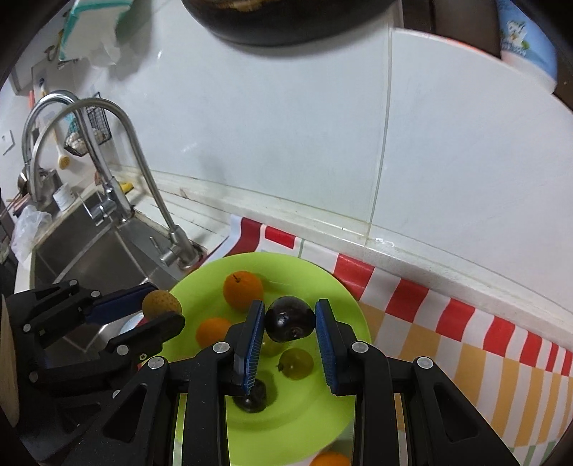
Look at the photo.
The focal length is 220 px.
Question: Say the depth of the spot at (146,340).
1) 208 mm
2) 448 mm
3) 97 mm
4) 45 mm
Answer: 3) 97 mm

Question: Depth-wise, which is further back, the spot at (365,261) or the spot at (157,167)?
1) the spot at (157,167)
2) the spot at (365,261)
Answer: 1) the spot at (157,167)

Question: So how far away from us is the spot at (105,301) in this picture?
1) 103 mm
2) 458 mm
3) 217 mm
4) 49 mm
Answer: 1) 103 mm

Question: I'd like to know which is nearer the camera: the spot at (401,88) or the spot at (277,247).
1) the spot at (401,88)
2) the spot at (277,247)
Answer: 1) the spot at (401,88)

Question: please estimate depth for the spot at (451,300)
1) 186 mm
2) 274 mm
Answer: 1) 186 mm

